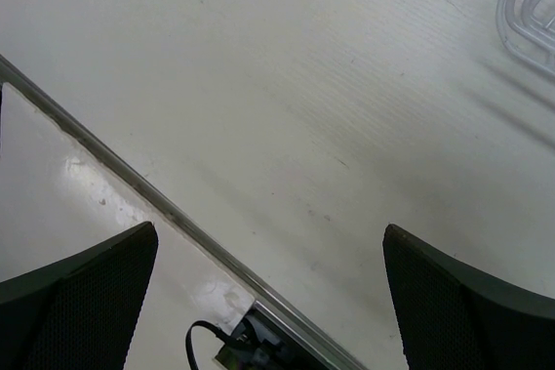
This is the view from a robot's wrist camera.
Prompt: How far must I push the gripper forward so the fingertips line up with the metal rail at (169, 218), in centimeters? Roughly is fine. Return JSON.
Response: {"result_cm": 16}

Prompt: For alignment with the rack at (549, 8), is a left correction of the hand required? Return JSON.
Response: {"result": false}

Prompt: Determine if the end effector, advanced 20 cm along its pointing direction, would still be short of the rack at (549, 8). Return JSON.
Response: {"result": false}

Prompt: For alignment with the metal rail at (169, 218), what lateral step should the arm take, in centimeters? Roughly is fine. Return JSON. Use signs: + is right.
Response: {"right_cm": -12}

